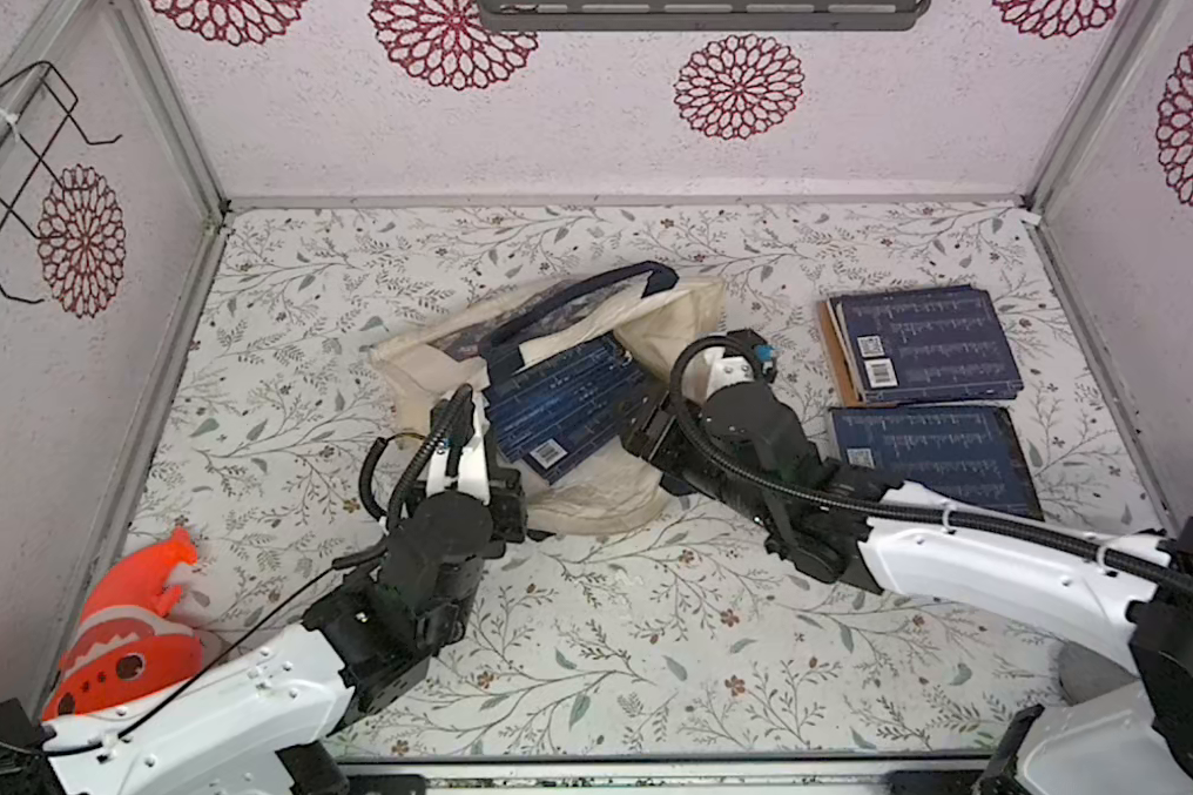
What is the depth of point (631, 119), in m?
1.19
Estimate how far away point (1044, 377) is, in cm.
105.5
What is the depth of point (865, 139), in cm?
121.4
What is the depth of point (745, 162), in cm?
124.8
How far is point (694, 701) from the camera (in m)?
0.82
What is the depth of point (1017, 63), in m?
1.12
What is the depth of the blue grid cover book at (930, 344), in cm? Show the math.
Endpoints: (850, 347), (1009, 341)
Physical span ≈ 18.9 cm
Span in pixels = sqrt((1009 - 850)^2 + (347 - 341)^2) = 159 px
Focal length ≈ 870 px
Distance from the camera = focal length * physical span / span in pixels = 870 * 18.9 / 159 = 103.4 cm
